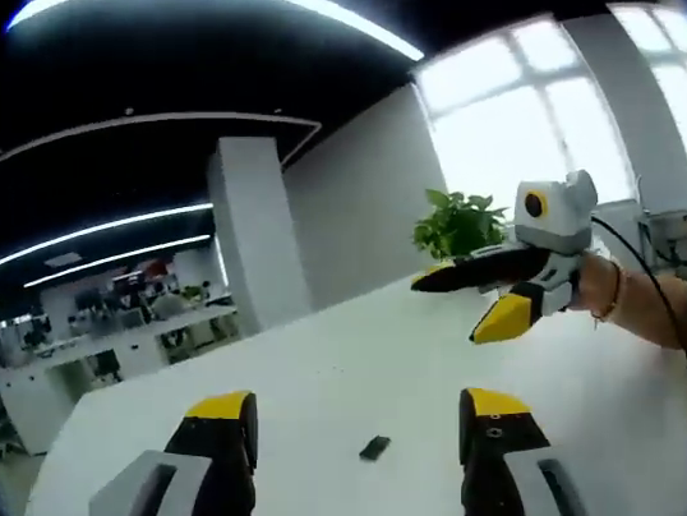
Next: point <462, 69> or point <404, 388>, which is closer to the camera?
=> point <404, 388>
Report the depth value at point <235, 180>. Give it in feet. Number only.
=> 8.6
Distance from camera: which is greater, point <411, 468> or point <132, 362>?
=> point <132, 362>
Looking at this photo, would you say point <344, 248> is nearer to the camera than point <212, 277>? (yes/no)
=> Yes
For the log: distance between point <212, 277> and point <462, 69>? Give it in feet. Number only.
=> 14.8
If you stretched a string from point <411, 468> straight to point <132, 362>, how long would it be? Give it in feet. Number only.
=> 7.3
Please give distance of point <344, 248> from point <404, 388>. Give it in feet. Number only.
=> 9.7
